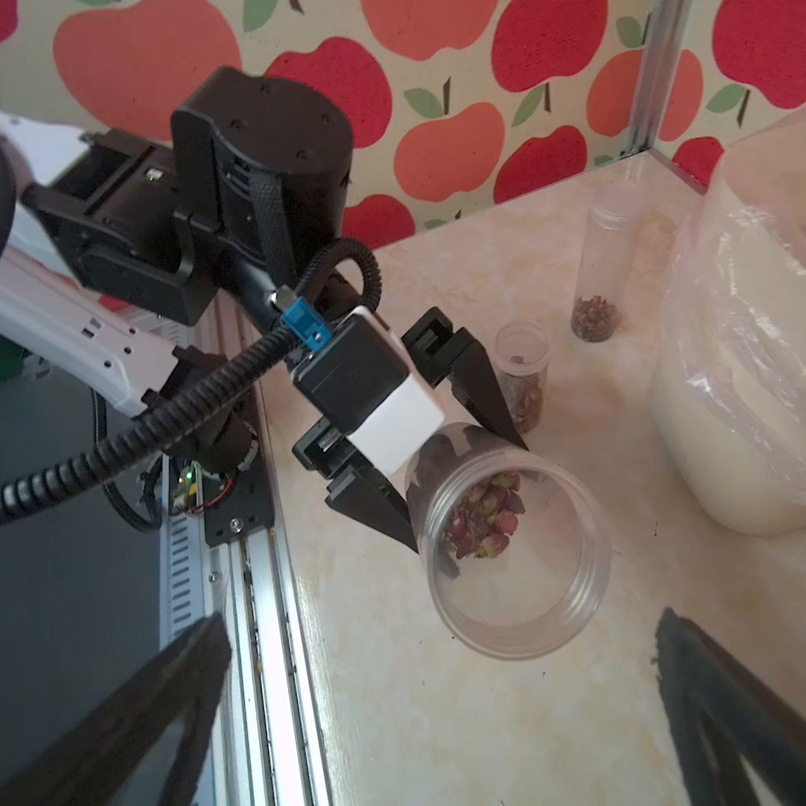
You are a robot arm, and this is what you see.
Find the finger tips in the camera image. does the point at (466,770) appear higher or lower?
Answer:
lower
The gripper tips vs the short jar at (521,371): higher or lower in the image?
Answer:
lower
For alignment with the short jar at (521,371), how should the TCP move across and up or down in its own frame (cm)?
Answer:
right by 7.5, down by 8.6
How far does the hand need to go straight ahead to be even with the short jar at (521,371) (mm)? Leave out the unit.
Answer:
323
